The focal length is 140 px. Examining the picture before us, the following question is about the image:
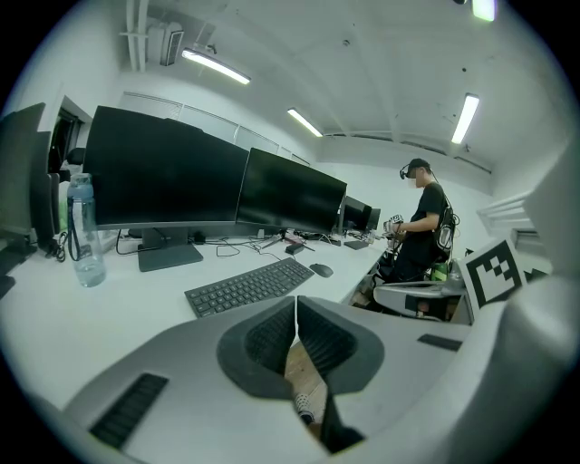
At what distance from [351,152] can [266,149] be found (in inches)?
100.12

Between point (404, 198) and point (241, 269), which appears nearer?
point (241, 269)

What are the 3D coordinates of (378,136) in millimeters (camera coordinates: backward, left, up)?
(-3202, -2530, 2813)

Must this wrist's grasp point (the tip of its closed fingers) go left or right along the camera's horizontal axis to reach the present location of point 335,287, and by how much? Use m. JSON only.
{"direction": "right", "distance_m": 0.151}

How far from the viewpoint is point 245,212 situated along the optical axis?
63.8cm

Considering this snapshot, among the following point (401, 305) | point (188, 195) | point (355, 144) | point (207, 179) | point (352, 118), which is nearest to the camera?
point (401, 305)

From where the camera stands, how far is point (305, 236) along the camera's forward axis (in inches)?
41.76

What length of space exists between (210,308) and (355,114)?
14.173ft

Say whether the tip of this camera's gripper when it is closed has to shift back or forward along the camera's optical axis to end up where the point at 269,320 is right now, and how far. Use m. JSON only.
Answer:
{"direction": "back", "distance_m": 0.037}

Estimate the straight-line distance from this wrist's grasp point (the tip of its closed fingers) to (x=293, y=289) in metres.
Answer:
0.320

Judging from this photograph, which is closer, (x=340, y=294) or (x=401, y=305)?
(x=401, y=305)

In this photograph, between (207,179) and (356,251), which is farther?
(356,251)

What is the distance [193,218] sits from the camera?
0.417m

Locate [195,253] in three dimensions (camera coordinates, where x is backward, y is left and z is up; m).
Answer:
(-0.438, 0.361, -0.083)

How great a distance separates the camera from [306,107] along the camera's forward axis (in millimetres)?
2900

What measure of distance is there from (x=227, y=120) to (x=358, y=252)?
323.9 cm

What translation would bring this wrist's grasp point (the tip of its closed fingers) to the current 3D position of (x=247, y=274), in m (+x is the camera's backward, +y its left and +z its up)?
(-0.284, 0.146, -0.079)

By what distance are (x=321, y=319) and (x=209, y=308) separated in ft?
0.890

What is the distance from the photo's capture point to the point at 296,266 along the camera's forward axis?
53.2 cm

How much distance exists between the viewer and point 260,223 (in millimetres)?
696

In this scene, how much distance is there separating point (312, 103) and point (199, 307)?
4.266 meters

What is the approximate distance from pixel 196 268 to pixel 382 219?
399.7cm

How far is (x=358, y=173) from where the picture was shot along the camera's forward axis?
3610mm

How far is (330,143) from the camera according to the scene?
404.1 cm

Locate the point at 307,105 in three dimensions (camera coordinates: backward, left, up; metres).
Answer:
(-2.824, -0.377, 3.277)

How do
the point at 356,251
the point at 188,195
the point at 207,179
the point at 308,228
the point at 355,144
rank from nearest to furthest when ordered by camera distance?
the point at 188,195
the point at 207,179
the point at 308,228
the point at 356,251
the point at 355,144

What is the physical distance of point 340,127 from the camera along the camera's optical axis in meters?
3.275
